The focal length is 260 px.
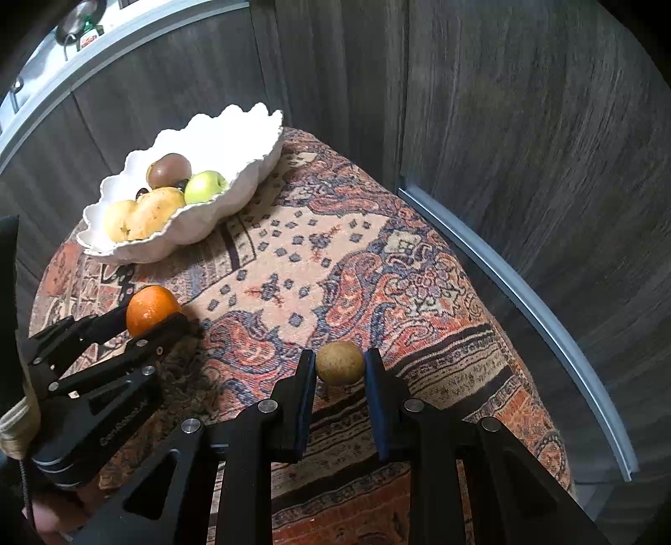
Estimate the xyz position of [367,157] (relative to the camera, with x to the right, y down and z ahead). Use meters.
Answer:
(0.043, -0.204, 0.366)

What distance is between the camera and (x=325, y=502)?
11.2 centimetres

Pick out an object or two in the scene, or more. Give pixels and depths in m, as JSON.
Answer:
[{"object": "grey metal rail", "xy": [524, 302], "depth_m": 0.240}, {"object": "small round brown fruit", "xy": [339, 363], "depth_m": 0.107}]

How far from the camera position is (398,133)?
0.283m

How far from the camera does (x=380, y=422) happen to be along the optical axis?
2.90 inches

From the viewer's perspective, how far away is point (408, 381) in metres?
0.137

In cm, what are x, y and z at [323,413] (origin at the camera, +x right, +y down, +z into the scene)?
(-1.0, 7.6, 14.4)

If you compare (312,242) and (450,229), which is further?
(450,229)

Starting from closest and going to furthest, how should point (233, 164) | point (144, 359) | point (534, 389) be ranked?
point (144, 359), point (534, 389), point (233, 164)

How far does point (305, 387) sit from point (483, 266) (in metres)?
0.271

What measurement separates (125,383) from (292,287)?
135 mm

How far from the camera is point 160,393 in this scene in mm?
92

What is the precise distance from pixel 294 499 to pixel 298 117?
2.075 feet

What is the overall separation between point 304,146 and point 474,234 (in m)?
0.245

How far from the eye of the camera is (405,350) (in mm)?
153

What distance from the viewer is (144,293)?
14.2cm

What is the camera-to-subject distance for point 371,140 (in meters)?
0.334

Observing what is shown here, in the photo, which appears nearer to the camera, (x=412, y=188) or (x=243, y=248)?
(x=243, y=248)
